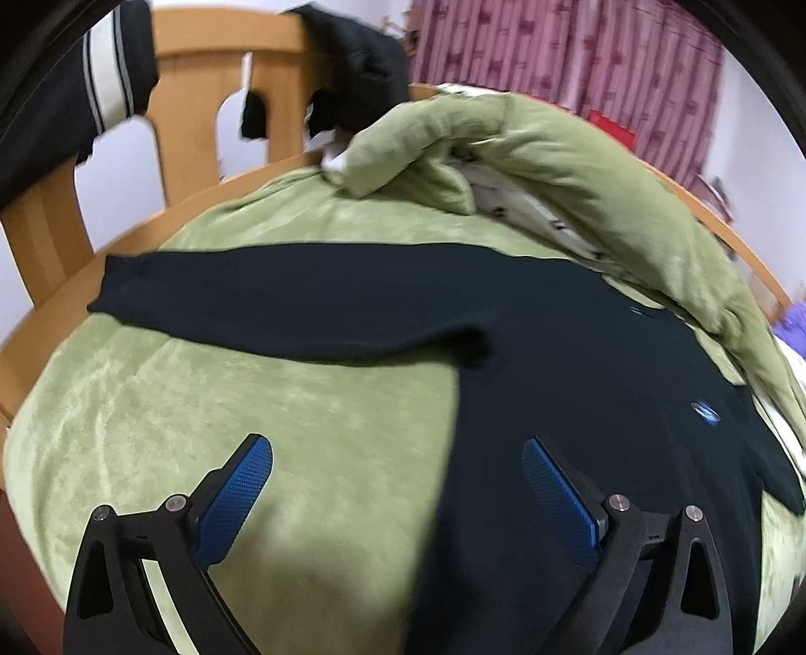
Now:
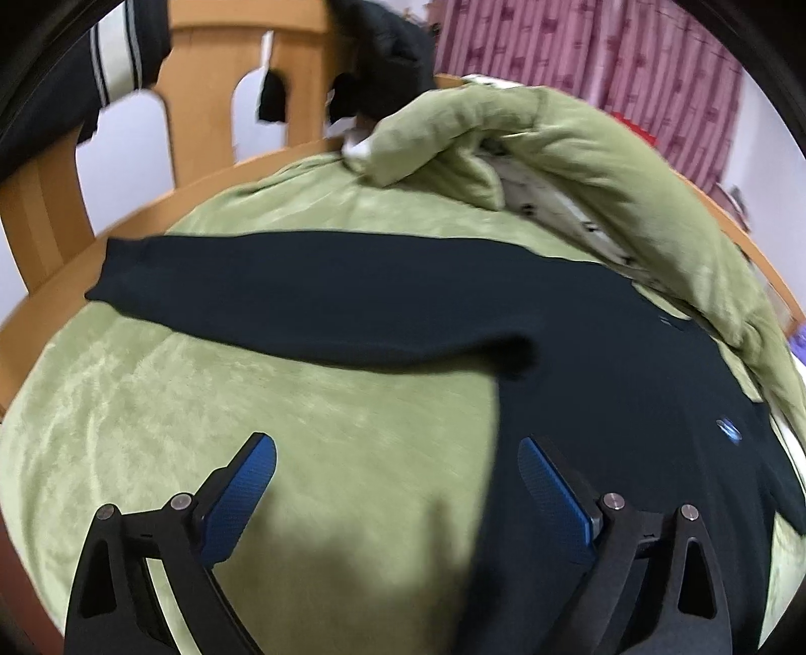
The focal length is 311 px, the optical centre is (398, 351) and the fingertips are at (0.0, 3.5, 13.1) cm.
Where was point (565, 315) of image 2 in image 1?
[528, 309]
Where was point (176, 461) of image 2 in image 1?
[175, 446]
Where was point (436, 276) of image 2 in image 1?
[403, 279]
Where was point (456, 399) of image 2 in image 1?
[419, 387]
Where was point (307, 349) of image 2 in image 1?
[290, 348]
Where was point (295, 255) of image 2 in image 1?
[277, 266]
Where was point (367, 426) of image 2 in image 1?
[340, 411]
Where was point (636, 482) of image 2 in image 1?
[611, 468]
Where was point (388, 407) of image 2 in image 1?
[358, 395]
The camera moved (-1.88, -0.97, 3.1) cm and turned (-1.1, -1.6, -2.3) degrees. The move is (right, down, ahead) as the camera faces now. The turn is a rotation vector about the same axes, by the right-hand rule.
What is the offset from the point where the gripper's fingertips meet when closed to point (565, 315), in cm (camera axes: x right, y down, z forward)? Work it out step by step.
In image 1: (528, 309)
Lens distortion: too large to triangulate
Depth ≈ 29.9 cm
Right of the camera ≈ 18.0 cm
Down from the camera ≈ -3.9 cm
Offset = (right, down, depth) − fingertips = (18.0, -3.9, 29.9) − (0.0, 3.5, 13.1) = (18.0, -7.4, 16.8) cm
Between the fingers? no
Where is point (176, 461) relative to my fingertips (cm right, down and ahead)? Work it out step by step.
In image 1: (175, 446)
Lens distortion: too large to triangulate
Depth ≈ 15.0 cm
Right of the camera ≈ -14.0 cm
Down from the camera ≈ 6.9 cm
Offset = (right, down, depth) − fingertips = (-14.0, 6.9, 15.0) − (0.0, 3.5, 13.1) = (-14.0, 3.4, 1.9) cm
Between the fingers? no
